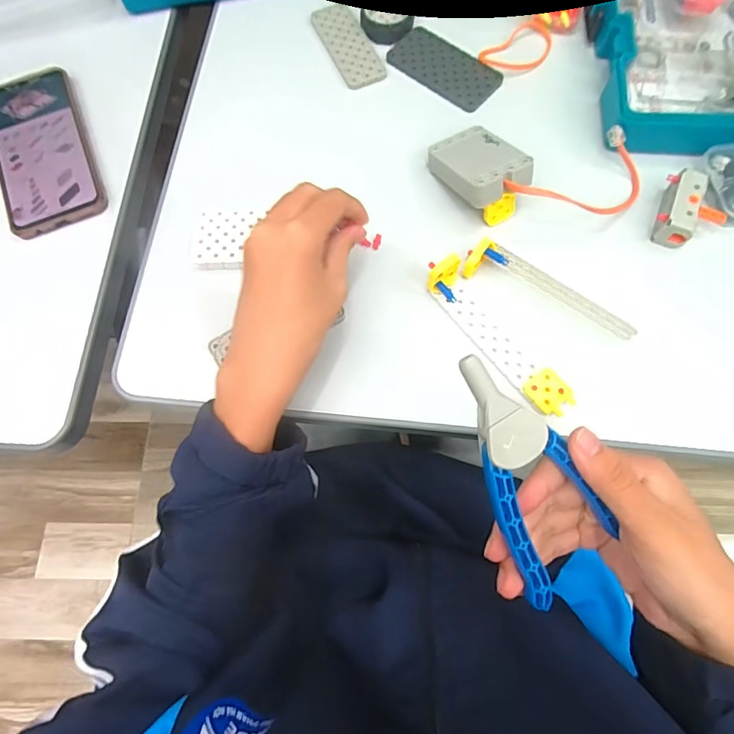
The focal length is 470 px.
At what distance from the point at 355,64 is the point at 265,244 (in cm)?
26.5

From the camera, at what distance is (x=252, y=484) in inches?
10.89

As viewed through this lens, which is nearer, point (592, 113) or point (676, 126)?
point (676, 126)

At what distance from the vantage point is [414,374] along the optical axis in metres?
0.336

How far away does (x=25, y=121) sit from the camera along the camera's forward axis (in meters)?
0.402

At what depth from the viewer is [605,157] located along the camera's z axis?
15.44 inches

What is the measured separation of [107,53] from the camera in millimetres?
439

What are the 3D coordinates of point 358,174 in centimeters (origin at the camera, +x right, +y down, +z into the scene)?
(-0.7, -16.1, 39.2)

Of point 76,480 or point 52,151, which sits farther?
point 76,480

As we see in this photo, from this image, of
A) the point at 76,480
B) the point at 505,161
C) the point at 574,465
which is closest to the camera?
the point at 574,465

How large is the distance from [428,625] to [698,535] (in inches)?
6.39

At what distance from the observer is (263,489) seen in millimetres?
281

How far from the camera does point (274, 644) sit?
0.299 m

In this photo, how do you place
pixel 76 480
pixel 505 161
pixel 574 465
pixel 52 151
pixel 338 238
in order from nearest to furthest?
pixel 574 465, pixel 338 238, pixel 505 161, pixel 52 151, pixel 76 480

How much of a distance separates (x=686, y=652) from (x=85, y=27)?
0.664 meters

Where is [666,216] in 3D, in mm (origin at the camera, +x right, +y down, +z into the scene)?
(221, -111, 345)

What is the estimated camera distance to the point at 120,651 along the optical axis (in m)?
0.298

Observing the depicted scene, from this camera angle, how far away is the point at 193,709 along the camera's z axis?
24.1cm

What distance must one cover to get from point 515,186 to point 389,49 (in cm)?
19.8

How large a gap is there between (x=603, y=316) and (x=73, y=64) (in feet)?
1.693

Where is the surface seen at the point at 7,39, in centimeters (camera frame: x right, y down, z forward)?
(-33.3, -30.4, 43.4)

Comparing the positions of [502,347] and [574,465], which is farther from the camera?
[502,347]

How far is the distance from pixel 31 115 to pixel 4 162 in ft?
0.179
